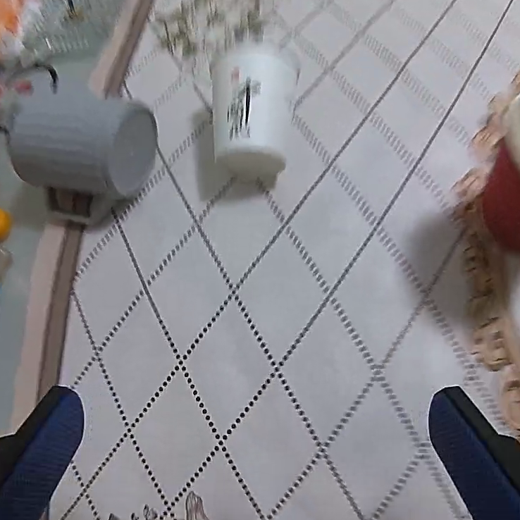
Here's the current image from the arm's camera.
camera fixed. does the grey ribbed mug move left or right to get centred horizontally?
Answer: Right.
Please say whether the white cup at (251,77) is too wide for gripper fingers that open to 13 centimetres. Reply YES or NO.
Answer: NO.
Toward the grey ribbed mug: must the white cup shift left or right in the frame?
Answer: Left.
